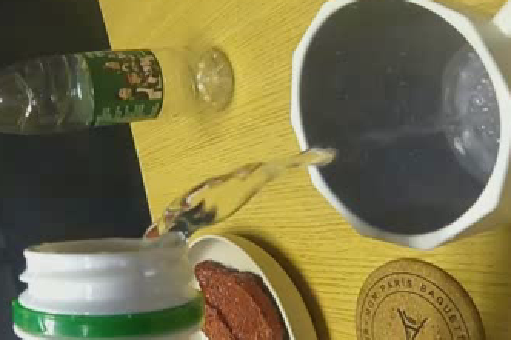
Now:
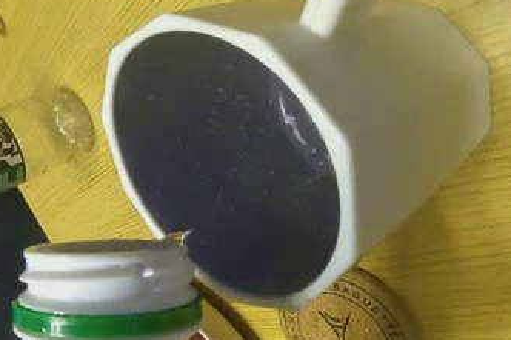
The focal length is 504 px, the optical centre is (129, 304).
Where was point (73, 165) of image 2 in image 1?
[200, 120]
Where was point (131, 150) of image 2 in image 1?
[310, 89]
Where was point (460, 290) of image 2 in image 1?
out of view
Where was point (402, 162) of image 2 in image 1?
out of view
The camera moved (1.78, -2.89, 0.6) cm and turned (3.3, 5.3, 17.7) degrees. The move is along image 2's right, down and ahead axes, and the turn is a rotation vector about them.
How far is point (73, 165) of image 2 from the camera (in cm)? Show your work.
Match in image 1: (200, 120)
Lens distortion: too large to triangulate
Depth ≈ 42.4 cm
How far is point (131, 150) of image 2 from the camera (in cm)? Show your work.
Match in image 1: (310, 89)
Lens distortion: too large to triangulate
Depth ≈ 13.7 cm
